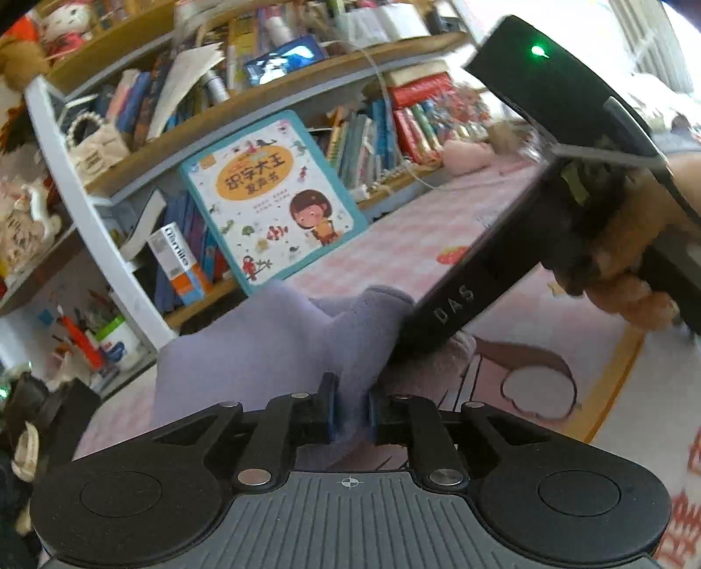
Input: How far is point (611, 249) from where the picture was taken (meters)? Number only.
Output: 0.099
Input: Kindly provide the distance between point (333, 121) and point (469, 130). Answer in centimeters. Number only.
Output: 33.3
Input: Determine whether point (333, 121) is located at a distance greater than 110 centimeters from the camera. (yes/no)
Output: no
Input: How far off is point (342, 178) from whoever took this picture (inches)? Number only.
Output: 25.0
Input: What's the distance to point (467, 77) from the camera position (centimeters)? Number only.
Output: 68.1
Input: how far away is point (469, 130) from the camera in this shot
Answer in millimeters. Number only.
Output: 677
